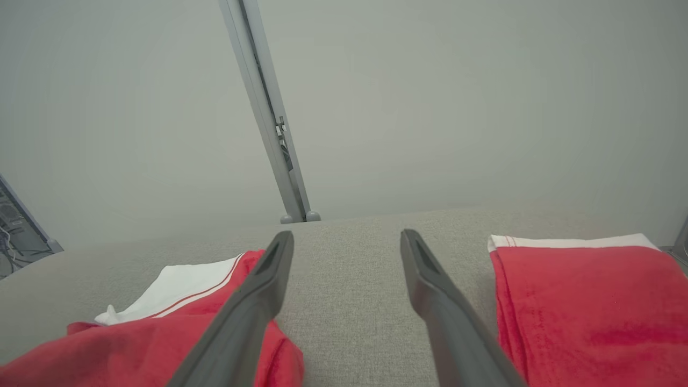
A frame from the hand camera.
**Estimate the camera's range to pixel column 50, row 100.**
67.2 centimetres

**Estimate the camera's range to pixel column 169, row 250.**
43.6 centimetres

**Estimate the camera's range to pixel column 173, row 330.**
16.5 centimetres

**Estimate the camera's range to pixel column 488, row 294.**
24.5 centimetres

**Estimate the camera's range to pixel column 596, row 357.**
14.9 centimetres

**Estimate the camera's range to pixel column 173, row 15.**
54.3 centimetres

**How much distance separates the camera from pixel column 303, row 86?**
59.5 centimetres

